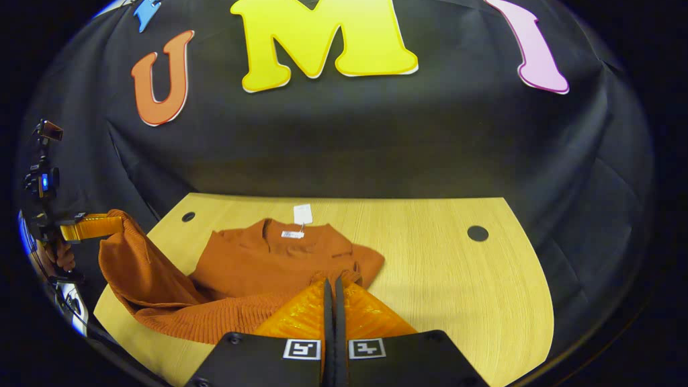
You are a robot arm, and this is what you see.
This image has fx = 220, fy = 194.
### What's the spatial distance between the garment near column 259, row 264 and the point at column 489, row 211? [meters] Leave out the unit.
0.560

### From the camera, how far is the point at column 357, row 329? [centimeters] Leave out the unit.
8.1

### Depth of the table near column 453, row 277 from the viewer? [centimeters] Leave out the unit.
32.7

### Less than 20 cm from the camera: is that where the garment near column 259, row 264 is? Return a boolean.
false

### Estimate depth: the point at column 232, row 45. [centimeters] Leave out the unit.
30.2

